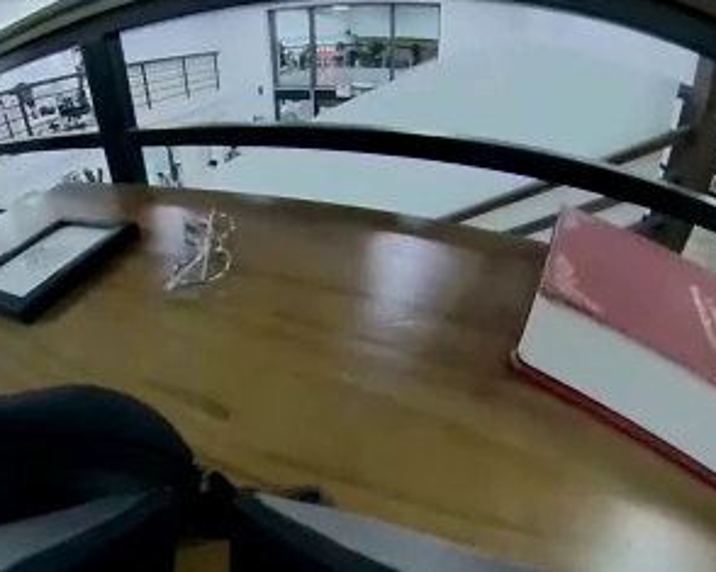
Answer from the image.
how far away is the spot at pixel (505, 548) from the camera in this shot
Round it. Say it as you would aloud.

fourteen centimetres

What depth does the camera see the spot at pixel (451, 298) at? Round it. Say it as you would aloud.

twenty-eight centimetres

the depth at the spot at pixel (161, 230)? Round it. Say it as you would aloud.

thirty-three centimetres

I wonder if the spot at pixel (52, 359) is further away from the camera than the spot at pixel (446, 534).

yep

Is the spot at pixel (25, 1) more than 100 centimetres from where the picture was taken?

yep

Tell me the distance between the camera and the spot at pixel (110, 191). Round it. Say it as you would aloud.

forty-two centimetres

